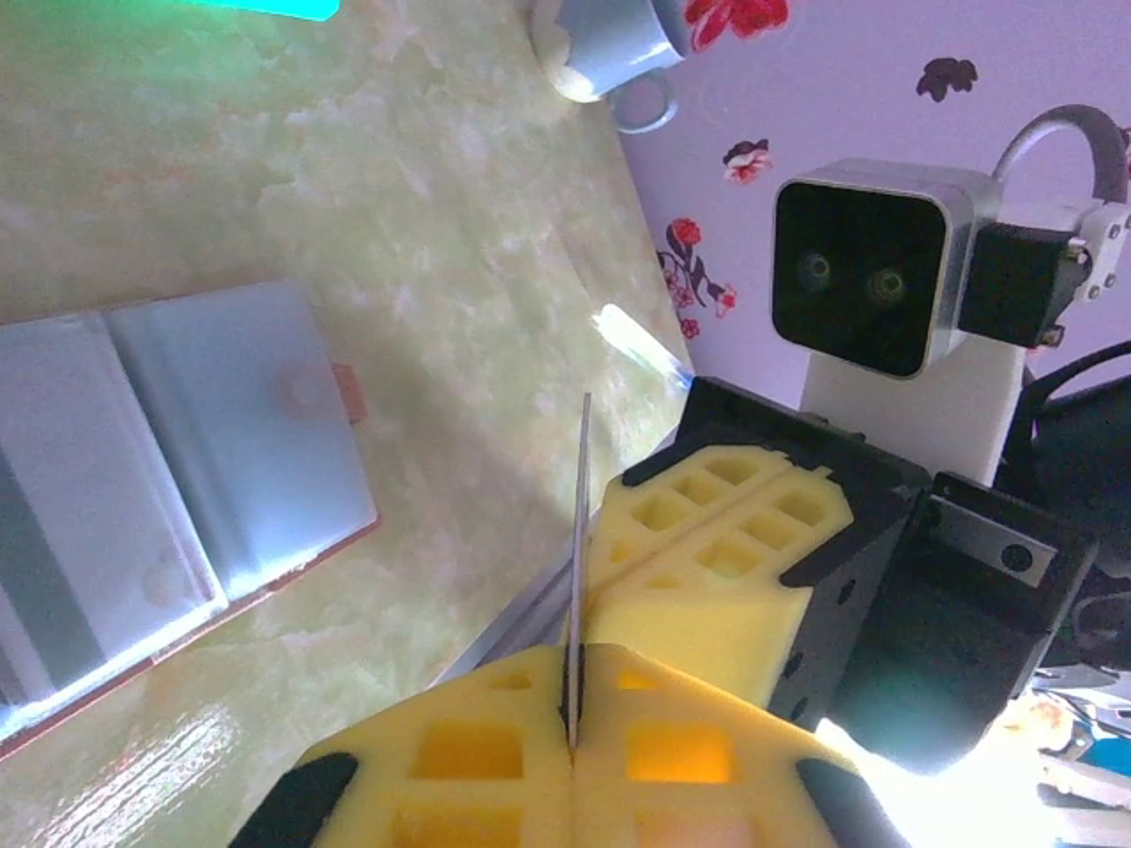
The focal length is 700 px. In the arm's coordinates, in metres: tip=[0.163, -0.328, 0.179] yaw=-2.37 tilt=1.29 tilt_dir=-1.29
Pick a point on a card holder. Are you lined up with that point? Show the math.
Card holder: at (184, 477)
Going straight down, the gripper lands at: (42, 698)
Offset right in the image ≈ 0.017 m
Offset up in the image ≈ 0.066 m
Image right, in the arm's axes = (cos(yaw), sin(yaw)) = (cos(-2.37), sin(-2.37)) = (-0.717, -0.697)
Image up, in the arm's axes = (-sin(yaw), cos(yaw)) = (0.697, -0.717)
Move = offset right * image right + offset up * image up = 0.017 * (-0.717, -0.697) + 0.066 * (0.697, -0.717) = (0.034, -0.059) m
Goal = tip + move = (0.163, -0.328) + (0.034, -0.059) = (0.197, -0.387) m
Distance to move = sqrt(0.034^2 + (-0.059)^2) = 0.068 m
Lined up (within 0.02 m)? 0.068 >= 0.02, so no
